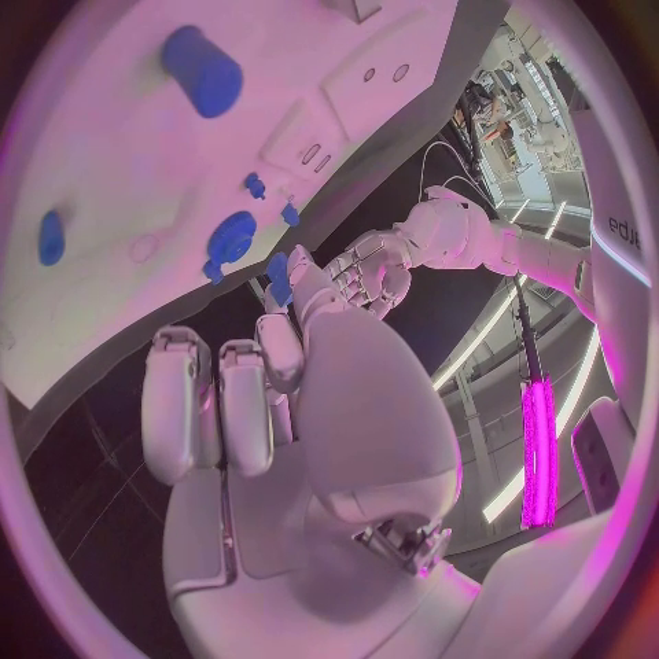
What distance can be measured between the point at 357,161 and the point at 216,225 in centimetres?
25.9

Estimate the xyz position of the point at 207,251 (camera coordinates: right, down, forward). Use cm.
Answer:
(-12.5, -6.7, 17.1)

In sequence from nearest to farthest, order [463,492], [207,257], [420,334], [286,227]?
[207,257] → [286,227] → [420,334] → [463,492]

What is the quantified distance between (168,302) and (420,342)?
4.315ft

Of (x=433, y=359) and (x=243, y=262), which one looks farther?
(x=433, y=359)

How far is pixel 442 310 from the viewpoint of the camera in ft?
3.74

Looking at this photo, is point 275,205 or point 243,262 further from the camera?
point 243,262

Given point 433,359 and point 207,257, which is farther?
point 433,359

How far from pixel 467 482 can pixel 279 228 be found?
317.3 cm

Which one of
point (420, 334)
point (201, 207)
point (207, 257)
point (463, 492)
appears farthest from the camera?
point (463, 492)

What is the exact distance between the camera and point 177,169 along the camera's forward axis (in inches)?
2.85

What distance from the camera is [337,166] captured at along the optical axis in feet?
0.79

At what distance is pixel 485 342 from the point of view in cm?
271.4

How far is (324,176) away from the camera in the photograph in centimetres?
24.0

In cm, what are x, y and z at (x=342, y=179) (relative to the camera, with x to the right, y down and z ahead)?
(3.7, -22.9, 30.7)

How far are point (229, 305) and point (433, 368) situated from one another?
133.1cm

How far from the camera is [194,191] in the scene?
9.9 centimetres

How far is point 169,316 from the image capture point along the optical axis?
0.20 meters

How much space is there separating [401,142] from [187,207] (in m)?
0.44

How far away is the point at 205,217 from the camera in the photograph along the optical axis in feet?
0.43

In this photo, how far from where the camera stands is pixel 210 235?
157 mm

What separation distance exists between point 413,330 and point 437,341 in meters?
0.22

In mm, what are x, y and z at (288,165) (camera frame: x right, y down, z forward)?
(-33, -128, 152)
